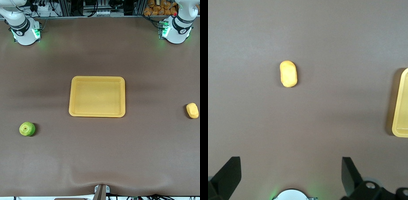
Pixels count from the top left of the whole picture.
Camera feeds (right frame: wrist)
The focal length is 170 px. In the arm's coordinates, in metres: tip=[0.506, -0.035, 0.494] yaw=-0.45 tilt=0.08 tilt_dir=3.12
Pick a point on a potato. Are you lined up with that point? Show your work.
Potato: at (288, 74)
Spot straight below the gripper: (308, 104)
Error right in the image: about -0.063 m
Error up in the image: about 0.112 m
Image right, in the arm's axes = (cos(yaw), sin(yaw)) = (cos(-0.45), sin(-0.45)) = (0.900, -0.435)
Image up, in the arm's axes = (-sin(yaw), cos(yaw)) = (0.435, 0.900)
Move = error right * image right + error up * image up = -0.063 * (0.900, -0.435) + 0.112 * (0.435, 0.900) = (-0.008, 0.128) m
New position = tip + move = (0.506, -0.035) + (-0.008, 0.128) = (0.498, 0.093) m
Length of the move = sqrt((-0.008)^2 + 0.128^2) = 0.128 m
Lined up (within 0.02 m)? 0.128 >= 0.02, so no
